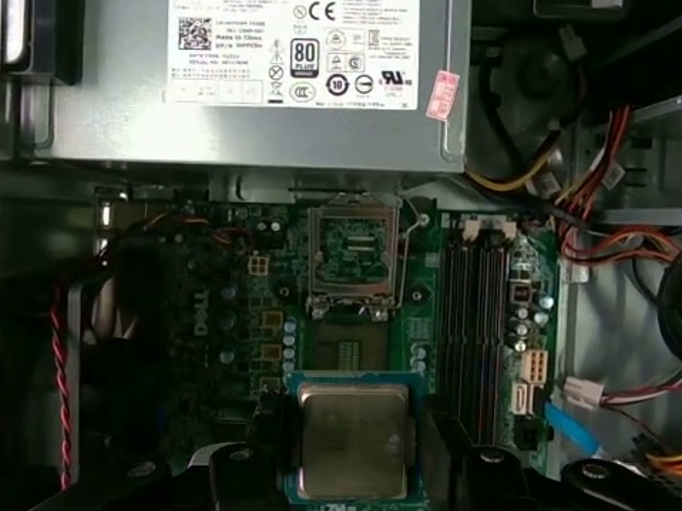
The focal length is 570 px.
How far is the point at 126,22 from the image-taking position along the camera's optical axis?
0.17m

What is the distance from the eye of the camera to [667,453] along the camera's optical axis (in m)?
0.31

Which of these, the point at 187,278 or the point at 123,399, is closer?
the point at 123,399

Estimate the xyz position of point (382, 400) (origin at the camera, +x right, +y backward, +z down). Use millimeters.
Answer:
(11, -156, 40)

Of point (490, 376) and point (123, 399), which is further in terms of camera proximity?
point (490, 376)

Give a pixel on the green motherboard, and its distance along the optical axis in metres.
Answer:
[234, 298], 0.320 metres

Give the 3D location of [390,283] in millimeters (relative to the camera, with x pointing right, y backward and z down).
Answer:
(28, -321, 16)

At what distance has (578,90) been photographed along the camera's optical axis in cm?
31.7

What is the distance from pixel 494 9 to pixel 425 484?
0.751 ft

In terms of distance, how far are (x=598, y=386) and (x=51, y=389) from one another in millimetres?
283

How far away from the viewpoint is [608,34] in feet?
1.04

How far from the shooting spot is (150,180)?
0.28m

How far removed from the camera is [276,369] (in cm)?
32.3

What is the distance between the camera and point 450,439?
12.8 cm

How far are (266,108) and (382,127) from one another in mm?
37

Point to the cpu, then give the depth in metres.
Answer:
(353, 441), 0.156 metres

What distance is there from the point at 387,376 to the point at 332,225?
0.544ft

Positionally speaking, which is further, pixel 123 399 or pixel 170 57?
pixel 123 399

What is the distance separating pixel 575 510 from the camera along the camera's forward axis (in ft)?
0.35
